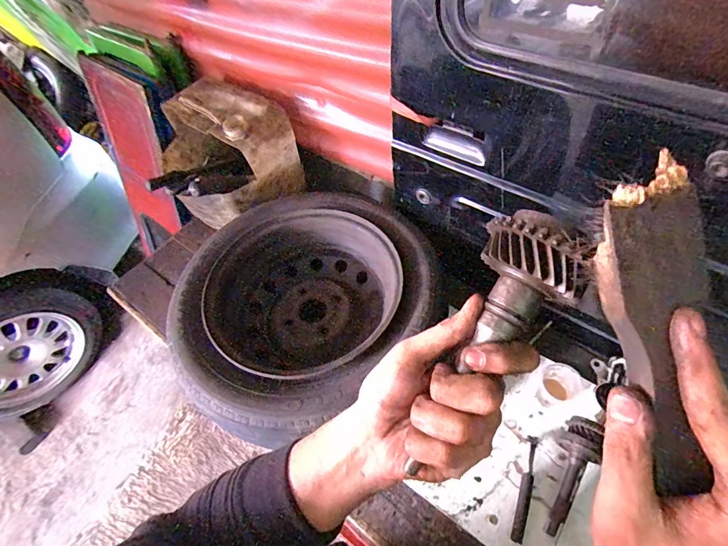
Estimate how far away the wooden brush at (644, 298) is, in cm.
19.0
